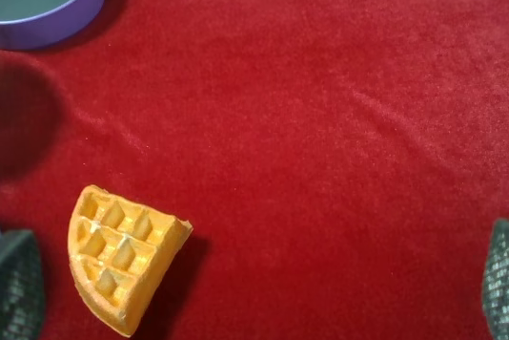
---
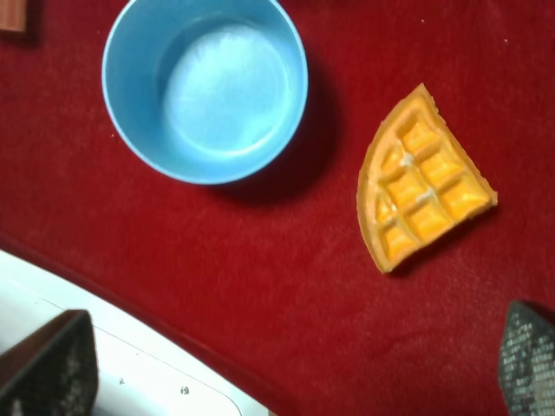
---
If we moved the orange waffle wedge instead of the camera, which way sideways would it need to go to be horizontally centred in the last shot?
Left
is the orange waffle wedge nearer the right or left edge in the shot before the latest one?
Left
